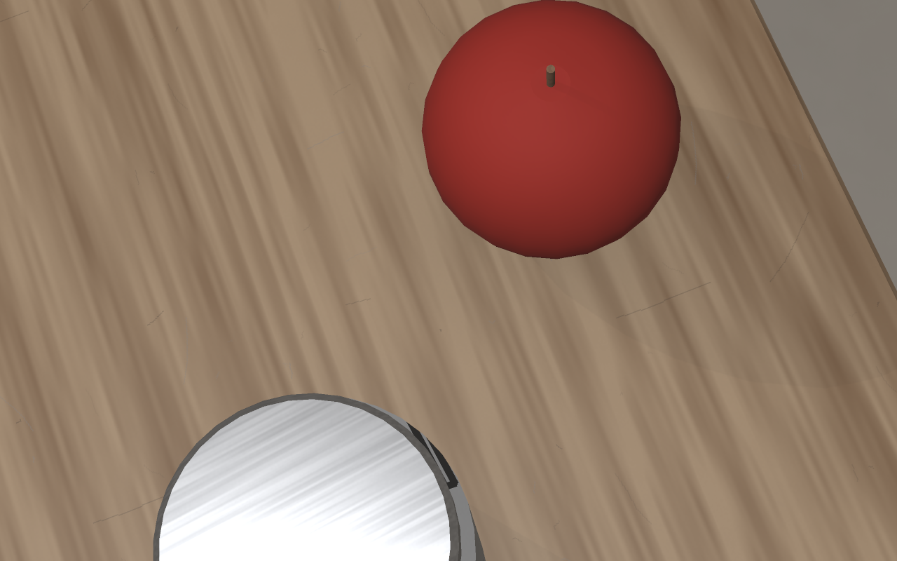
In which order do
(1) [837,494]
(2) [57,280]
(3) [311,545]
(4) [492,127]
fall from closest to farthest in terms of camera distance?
(3) [311,545], (4) [492,127], (1) [837,494], (2) [57,280]

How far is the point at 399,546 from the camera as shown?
1.310ft

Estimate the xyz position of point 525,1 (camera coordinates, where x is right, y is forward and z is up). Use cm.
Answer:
(2.6, 56.6, 9.6)

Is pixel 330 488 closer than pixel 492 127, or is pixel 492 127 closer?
pixel 330 488

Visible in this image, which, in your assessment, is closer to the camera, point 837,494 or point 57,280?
point 837,494

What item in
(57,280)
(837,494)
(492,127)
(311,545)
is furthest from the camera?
(57,280)

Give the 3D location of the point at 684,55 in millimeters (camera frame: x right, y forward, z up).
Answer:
(80, 557, 76)

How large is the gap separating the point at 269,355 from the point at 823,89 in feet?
3.194

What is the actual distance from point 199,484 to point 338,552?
1.52 inches

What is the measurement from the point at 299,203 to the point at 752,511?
0.584ft

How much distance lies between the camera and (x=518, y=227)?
49.0 cm

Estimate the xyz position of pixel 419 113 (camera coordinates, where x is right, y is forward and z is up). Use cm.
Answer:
(-1.0, 55.7, 5.6)

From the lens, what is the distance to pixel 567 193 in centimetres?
48.0

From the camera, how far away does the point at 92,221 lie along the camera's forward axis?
55.3cm

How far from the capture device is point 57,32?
57.3 centimetres

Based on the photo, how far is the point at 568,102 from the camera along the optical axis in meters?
0.476

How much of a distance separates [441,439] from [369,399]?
0.027 metres

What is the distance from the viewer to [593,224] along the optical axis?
0.489 metres

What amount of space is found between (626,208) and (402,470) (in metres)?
0.127

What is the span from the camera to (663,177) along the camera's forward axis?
0.497 meters

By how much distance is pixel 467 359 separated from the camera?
53.2 centimetres
